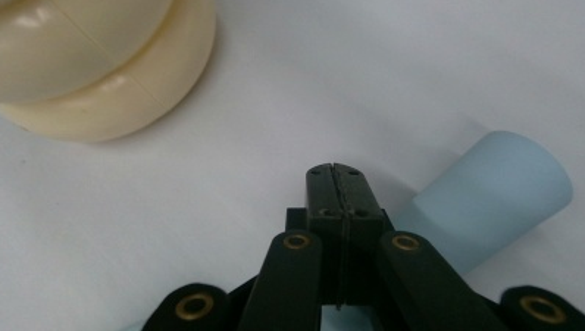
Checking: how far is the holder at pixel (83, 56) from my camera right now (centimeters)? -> ~9.7 centimetres
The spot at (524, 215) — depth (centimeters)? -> ~10.0 centimetres
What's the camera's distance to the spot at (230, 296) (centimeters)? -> ~6.1 centimetres
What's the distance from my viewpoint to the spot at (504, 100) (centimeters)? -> ~12.4 centimetres
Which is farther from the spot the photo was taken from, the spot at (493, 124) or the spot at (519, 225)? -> the spot at (493, 124)
